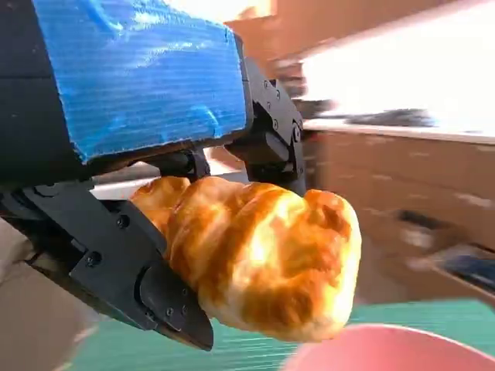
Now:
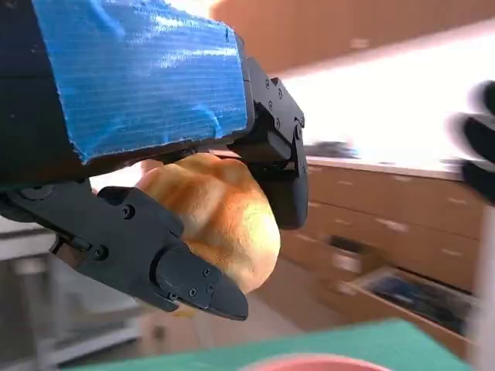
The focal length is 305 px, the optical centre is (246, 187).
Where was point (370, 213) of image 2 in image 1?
[447, 187]
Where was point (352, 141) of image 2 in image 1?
[429, 108]
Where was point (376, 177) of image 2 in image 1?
[456, 148]
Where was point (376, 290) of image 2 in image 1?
[451, 268]
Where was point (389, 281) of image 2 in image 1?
[466, 260]
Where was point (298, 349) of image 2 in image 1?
[362, 315]
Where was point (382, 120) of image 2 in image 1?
[468, 82]
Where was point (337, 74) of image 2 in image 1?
[415, 33]
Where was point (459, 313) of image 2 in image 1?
out of view
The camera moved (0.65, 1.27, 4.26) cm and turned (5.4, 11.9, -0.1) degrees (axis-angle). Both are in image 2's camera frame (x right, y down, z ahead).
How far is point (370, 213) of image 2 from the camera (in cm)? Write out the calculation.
Same point in image 1: (447, 187)
Lens distortion: small
Corrected for the turn = (447, 187) rotated by (-5.4, -11.9, 0.1) degrees = (367, 215)
Disparity in x = 367 - 370 = -3 px, too small to triangulate
Estimated depth ≈ 163.4 cm
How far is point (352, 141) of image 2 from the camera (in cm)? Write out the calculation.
Same point in image 1: (429, 108)
Lens distortion: small
Corrected for the turn = (429, 108) rotated by (-5.4, -11.9, 0.1) degrees = (349, 144)
Disparity in x = 349 - 352 = -3 px, too small to triangulate
Estimated depth ≈ 190.8 cm
